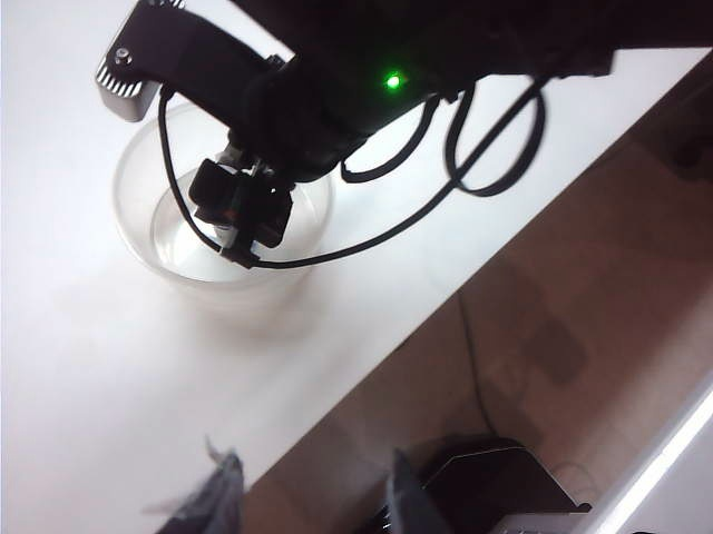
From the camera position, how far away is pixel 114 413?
0.373m

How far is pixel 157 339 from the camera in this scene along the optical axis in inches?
15.56

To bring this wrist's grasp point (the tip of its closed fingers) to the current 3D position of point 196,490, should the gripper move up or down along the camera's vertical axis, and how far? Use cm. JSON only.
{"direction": "down", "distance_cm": 12.1}

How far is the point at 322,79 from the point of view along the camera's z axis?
231 millimetres

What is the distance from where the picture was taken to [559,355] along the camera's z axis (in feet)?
3.927

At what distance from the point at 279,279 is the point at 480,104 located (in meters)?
0.276

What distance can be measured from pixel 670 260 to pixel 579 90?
0.984m

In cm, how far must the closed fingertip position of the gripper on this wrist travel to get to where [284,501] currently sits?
102.1

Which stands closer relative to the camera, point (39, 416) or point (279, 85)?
point (279, 85)

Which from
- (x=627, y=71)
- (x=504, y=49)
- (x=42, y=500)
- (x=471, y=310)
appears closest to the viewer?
(x=504, y=49)

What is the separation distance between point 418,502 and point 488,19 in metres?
0.161

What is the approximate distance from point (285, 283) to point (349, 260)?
0.058 metres

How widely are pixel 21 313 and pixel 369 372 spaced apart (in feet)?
0.890

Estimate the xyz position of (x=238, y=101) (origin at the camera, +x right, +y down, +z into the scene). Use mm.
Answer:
(-65, -85, 260)

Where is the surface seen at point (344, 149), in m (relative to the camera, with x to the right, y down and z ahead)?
(-0.012, -0.065, 0.278)

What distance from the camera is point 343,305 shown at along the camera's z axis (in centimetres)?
42.4

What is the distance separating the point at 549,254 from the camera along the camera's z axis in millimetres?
1284

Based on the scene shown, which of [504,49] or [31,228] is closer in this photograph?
[504,49]

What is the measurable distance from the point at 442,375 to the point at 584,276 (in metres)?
0.457

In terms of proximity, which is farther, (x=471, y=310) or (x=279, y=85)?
(x=471, y=310)

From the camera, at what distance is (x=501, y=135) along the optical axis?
507 millimetres

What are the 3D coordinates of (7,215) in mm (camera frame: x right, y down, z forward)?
(-292, -43, 413)

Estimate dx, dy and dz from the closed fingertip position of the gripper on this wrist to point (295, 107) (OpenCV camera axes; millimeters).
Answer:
(-26, -119, 160)

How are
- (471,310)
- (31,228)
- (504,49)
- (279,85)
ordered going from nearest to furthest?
(504,49) < (279,85) < (31,228) < (471,310)

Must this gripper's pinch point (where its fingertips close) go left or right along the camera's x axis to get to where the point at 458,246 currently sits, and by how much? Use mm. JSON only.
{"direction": "right", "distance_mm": 93}

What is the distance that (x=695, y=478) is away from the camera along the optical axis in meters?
0.406

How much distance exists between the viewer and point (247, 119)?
0.858ft
